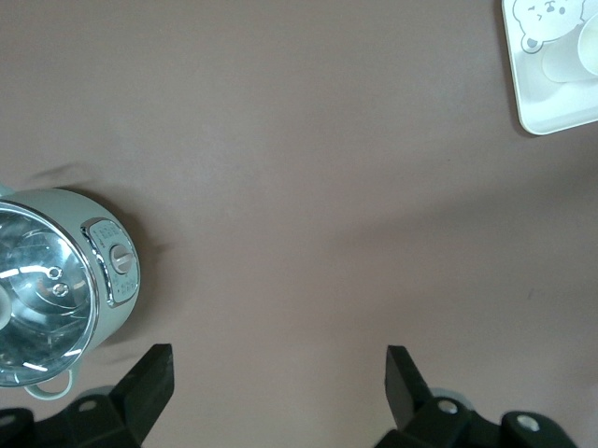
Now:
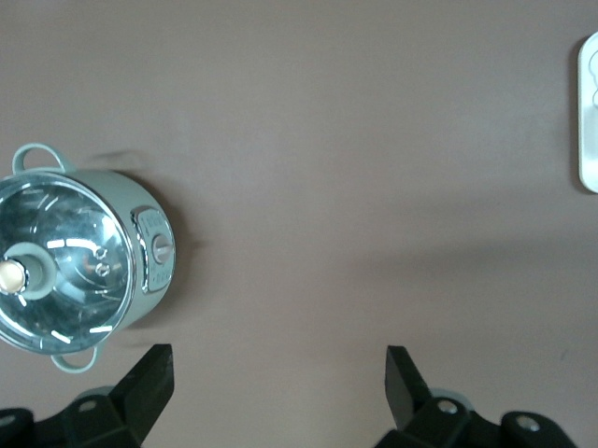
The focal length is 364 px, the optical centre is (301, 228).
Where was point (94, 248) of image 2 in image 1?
[47, 270]
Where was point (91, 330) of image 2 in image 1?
[62, 354]
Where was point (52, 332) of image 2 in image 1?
[23, 363]
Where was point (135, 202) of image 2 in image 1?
[85, 215]
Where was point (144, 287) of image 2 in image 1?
[109, 301]
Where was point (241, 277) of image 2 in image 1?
[210, 274]
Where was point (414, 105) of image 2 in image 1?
[352, 75]
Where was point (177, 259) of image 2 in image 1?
[141, 266]
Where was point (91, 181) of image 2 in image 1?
[32, 202]
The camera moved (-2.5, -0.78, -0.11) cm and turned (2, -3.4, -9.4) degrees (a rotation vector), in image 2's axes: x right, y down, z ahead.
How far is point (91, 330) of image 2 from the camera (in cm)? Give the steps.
Match in image 1: (62, 354)
Lens distortion: small
Corrected for the turn = (62, 354) rotated by (-2, 3.4, 9.4) degrees = (72, 325)
Disparity in x = 72 − 91 = -19 px
Pixels from centre = 72 − 301 = -229 px
Depth = (focal length × move right − pixels from centre × move ahead) / disparity = (364 × (-2.5) − (-229) × (-0.11)) / (-19) = (-910 − 25.19) / (-19) = -935.19 / (-19) = 49.2 cm
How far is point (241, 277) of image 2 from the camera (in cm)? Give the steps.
Match in image 1: (210, 274)
Lens distortion: small
Corrected for the turn = (210, 274) rotated by (-2, 3.4, 9.4) degrees = (225, 273)
Disparity in x = 225 − 241 = -16 px
Pixels from centre = 225 − 301 = -76 px
Depth = (focal length × move right − pixels from centre × move ahead) / disparity = (364 × (-2.5) − (-76) × (-0.11)) / (-16) = (-910 − 8.36) / (-16) = -918.36 / (-16) = 57.4 cm
